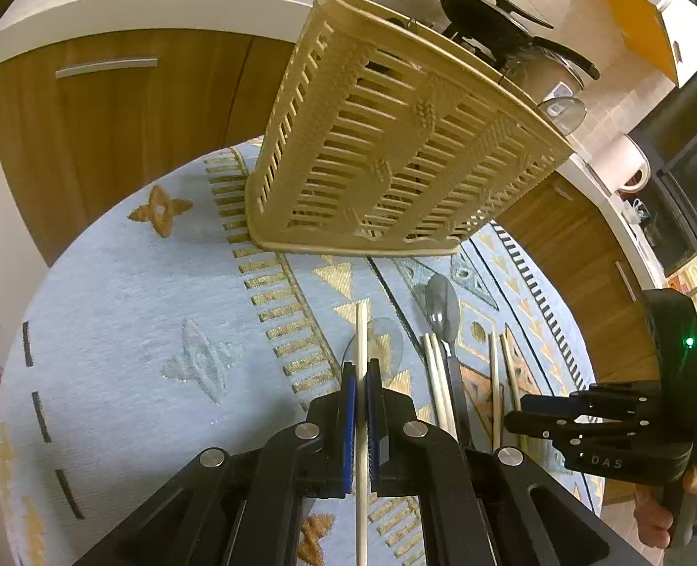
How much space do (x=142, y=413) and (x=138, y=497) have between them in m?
0.043

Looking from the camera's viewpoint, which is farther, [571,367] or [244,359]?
[571,367]

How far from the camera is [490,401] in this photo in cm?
20.4

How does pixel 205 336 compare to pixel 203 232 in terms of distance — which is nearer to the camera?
pixel 205 336

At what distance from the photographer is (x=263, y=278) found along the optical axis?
7.00 inches

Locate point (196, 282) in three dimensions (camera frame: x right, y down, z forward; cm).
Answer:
(-8.7, -0.1, 15.8)

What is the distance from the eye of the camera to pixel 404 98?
4.21 inches

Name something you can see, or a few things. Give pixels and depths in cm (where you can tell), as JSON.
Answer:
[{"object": "black pan", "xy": [486, 18]}, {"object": "beige slotted utensil basket", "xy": [387, 130], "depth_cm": 12.3}, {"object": "kettle", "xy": [630, 166]}, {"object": "pale chopstick", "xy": [361, 333]}, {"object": "patterned blue cloth", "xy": [130, 289], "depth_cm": 13.8}]

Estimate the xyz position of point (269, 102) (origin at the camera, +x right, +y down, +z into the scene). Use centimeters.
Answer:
(-10.5, -23.6, 33.8)

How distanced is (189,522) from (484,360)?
0.753 feet

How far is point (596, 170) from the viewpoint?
2.612 feet

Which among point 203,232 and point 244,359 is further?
point 203,232

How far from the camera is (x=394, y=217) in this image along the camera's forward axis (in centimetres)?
18.9

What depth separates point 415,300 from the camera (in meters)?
0.219

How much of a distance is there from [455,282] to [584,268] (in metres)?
0.887

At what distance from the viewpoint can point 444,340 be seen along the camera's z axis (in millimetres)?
209

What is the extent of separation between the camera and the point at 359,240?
20.4 cm

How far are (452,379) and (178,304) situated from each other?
0.595ft
